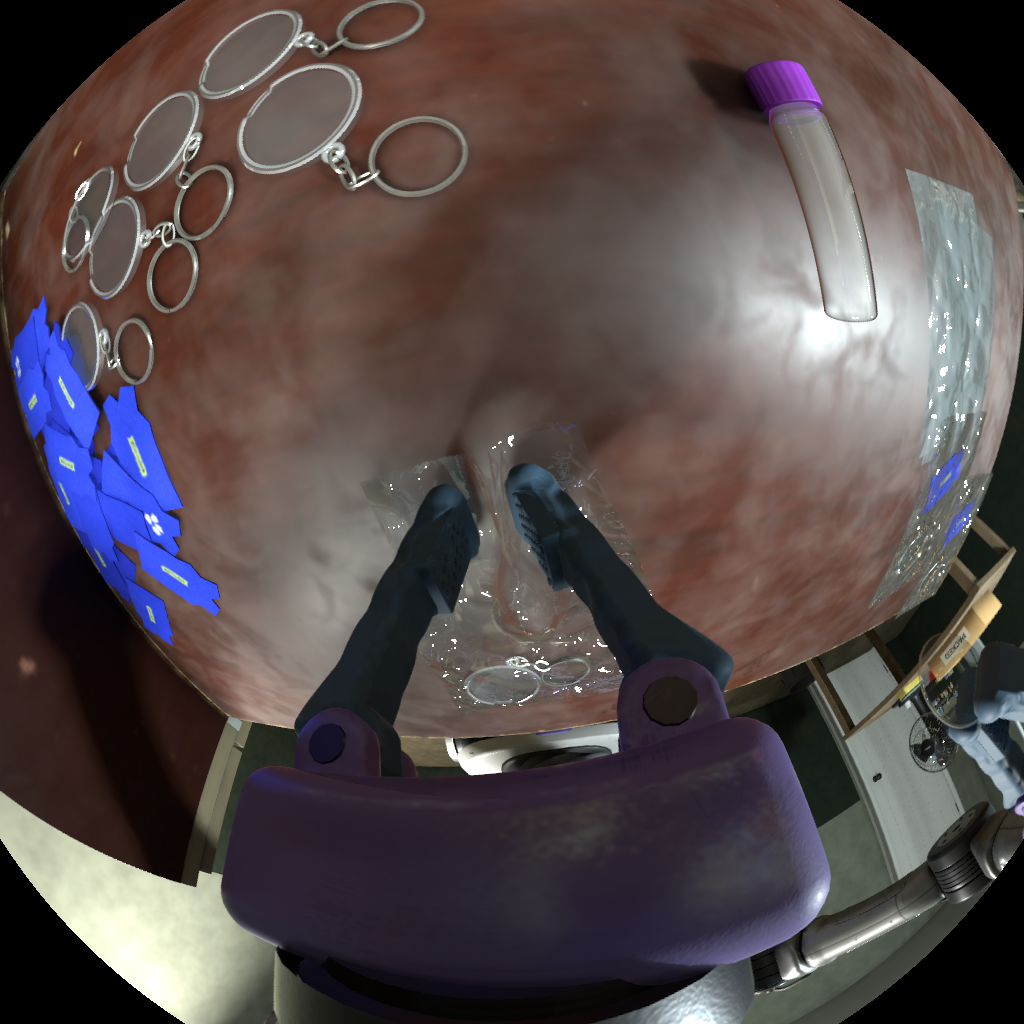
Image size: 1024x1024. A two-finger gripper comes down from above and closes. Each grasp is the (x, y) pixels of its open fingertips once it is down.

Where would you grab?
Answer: [[730, 51], [811, 151]]

